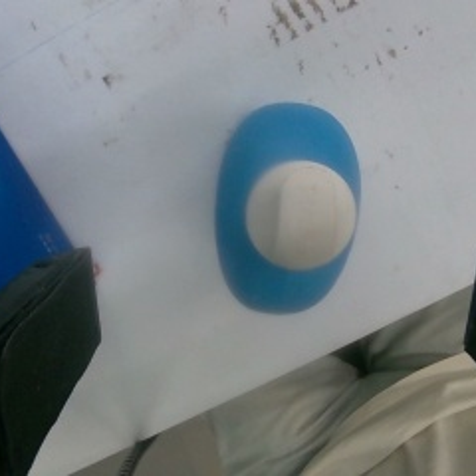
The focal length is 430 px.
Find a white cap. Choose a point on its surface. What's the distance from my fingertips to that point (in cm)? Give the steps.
Where the fingertips would meet: pixel (275, 267), depth ≈ 11.4 cm
White cap: pixel (302, 215), depth ≈ 12.1 cm
Ahead = object depth - fingertip depth = 12.1 - 11.4 = 0.7 cm
Right of the fingertips ≈ 0.8 cm
Down from the fingertips ≈ -1.4 cm
Total distance = √(ahead² + right² + down²) = √(0.7² + 0.8² + (-1.4)²) = 1.8 cm
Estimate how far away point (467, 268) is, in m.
0.328
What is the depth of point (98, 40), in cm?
28.8
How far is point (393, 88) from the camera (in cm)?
29.9
